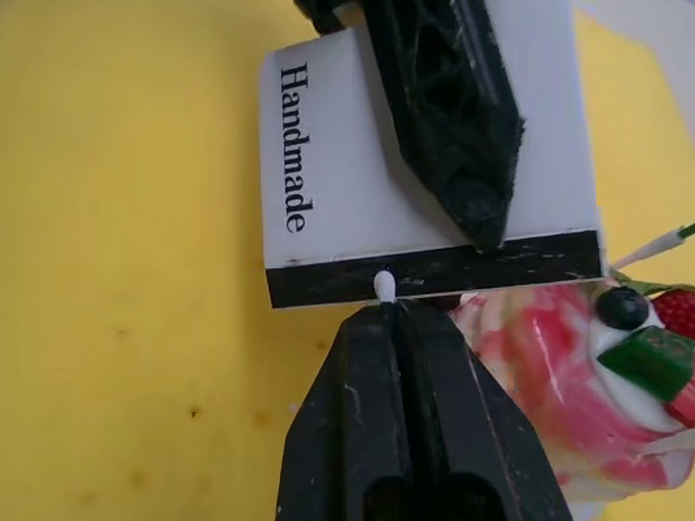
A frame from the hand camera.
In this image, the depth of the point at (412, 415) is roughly 7.0 cm.
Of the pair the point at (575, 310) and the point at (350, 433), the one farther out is the point at (575, 310).
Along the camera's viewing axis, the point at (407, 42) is 11.3 cm out.
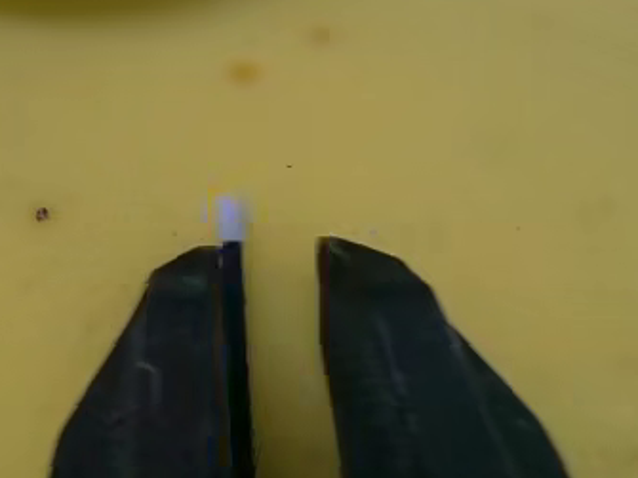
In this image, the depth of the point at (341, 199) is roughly 11.6 cm.
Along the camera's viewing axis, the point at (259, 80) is 13.0 cm out.
